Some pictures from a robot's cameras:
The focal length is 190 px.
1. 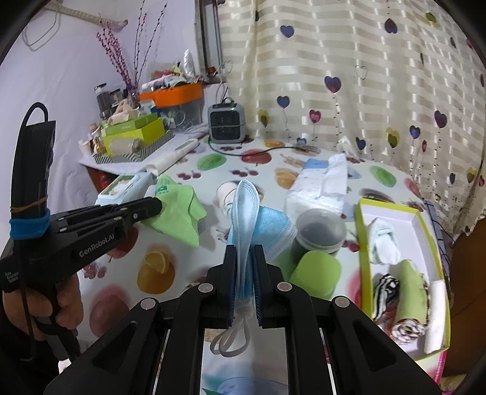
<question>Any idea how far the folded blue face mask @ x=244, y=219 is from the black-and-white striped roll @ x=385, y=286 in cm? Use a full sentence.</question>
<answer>Going straight from the folded blue face mask @ x=244, y=219 to the black-and-white striped roll @ x=385, y=286 covers 19.6 cm.</answer>
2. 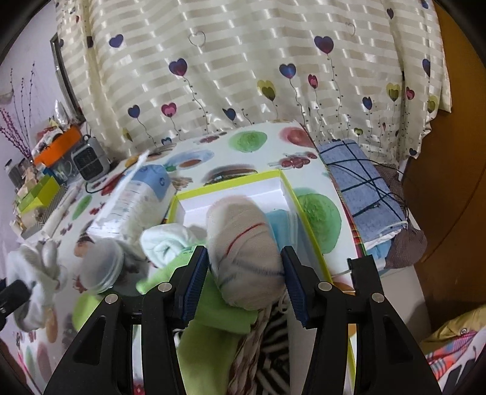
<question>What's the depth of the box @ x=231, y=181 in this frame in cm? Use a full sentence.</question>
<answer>As far as I can tell, the box @ x=231, y=181 is 24.6 cm from the camera.</answer>
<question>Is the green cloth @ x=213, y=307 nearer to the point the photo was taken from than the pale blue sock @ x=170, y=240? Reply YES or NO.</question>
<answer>YES.</answer>
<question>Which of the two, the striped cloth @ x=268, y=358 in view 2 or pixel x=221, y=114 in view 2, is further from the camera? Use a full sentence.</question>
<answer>Of the striped cloth @ x=268, y=358 in view 2 and pixel x=221, y=114 in view 2, the more remote from the camera is pixel x=221, y=114 in view 2.</answer>
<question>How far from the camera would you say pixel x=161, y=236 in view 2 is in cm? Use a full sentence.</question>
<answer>The distance between the lens and pixel x=161, y=236 in view 2 is 15.5 cm.</answer>
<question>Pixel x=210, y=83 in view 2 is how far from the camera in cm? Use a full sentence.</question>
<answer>Along the camera's viewing axis, pixel x=210, y=83 in view 2 is 47.0 cm out.</answer>
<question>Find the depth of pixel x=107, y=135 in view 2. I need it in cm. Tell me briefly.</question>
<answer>Pixel x=107, y=135 in view 2 sits 51.4 cm from the camera.</answer>
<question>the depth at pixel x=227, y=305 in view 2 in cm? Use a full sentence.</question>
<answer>From the lens, pixel x=227, y=305 in view 2 is about 10.6 cm away.</answer>
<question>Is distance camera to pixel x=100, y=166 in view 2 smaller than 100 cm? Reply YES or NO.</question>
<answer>YES.</answer>
